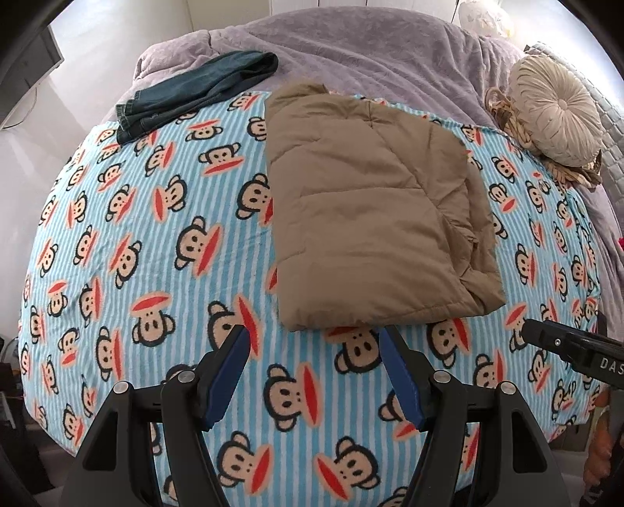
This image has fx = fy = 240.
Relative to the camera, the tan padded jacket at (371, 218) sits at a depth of 21.5 cm.
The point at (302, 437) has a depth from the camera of 23.0 cm.
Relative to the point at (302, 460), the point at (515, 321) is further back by 6.8 cm.
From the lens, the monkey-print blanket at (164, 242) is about 30.7 cm away.
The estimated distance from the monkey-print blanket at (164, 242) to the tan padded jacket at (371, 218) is 29.0 cm.
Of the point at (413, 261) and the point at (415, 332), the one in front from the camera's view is the point at (413, 261).
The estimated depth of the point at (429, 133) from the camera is 24.4 cm.
